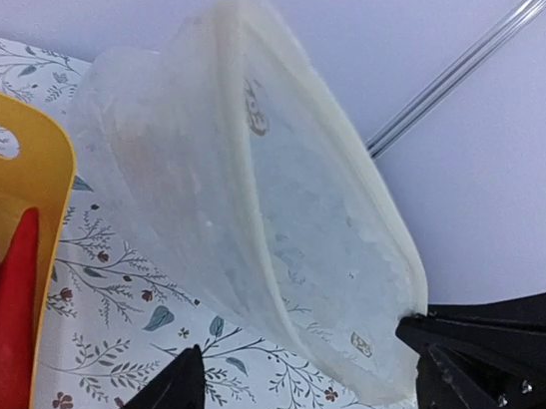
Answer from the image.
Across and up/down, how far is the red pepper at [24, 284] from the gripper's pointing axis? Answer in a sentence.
To line the gripper up with the red pepper at [24, 284] in its own frame, it should move 21.7 centimetres left and 5.5 centimetres down.
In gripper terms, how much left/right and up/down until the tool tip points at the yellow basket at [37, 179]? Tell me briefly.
22.4 centimetres left and 0.6 centimetres up, then it's aligned.
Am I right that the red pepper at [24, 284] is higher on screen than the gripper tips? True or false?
True.
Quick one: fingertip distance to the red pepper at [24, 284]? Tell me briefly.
Close to 23.7 centimetres.
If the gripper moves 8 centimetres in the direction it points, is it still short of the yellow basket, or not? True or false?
true
